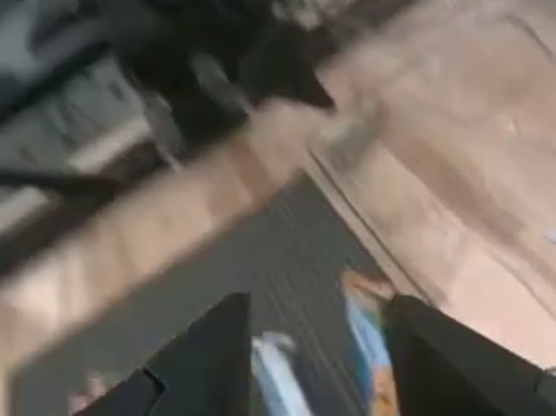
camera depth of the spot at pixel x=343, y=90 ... 67 centimetres
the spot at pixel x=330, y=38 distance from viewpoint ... 74 centimetres
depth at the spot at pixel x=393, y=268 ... 46 centimetres
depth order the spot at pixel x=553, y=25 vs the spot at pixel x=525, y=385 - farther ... the spot at pixel x=553, y=25
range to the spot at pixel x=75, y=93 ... 115 centimetres
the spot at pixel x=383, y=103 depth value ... 61 centimetres
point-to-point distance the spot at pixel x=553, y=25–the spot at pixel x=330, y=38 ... 26 centimetres
